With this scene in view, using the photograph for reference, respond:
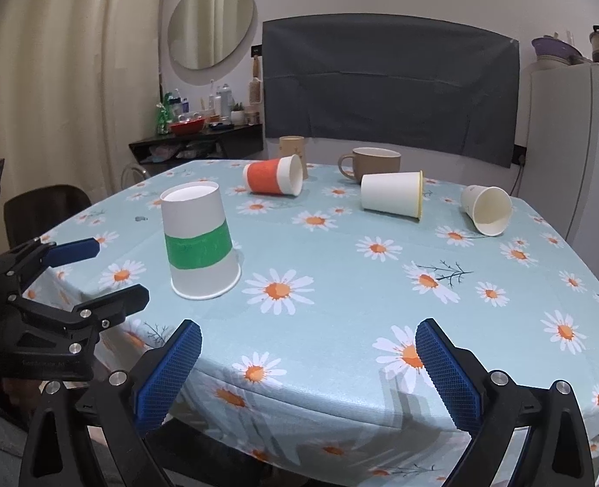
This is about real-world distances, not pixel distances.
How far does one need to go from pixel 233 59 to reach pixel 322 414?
4.709 ft

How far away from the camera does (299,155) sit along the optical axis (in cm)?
52.9

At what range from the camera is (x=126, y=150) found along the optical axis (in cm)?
114.0

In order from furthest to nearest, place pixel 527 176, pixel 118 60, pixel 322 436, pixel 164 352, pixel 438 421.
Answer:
pixel 118 60 > pixel 527 176 > pixel 322 436 > pixel 438 421 > pixel 164 352

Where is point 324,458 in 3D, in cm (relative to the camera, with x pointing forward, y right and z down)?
(18.1, 2.1, 19.2)

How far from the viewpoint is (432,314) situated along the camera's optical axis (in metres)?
0.206

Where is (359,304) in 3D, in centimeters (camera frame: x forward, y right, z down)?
(22.2, 5.1, 5.3)

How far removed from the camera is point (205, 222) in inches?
8.19

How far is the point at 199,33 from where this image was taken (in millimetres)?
1047

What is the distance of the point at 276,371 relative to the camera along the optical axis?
16.5 centimetres

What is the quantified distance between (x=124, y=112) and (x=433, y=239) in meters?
1.478

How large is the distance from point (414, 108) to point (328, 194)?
789 mm

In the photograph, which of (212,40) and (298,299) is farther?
(212,40)

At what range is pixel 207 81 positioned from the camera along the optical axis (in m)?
1.172

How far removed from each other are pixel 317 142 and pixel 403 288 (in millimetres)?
1049

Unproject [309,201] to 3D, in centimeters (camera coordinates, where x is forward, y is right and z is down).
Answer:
(43.8, 1.6, -7.0)

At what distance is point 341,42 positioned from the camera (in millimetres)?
898

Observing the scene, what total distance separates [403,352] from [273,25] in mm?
1357

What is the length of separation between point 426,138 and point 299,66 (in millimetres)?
640

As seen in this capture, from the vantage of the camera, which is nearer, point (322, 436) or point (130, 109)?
point (322, 436)

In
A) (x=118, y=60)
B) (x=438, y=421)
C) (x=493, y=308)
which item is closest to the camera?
(x=438, y=421)

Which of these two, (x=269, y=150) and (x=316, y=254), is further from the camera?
(x=269, y=150)

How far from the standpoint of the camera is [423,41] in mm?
775
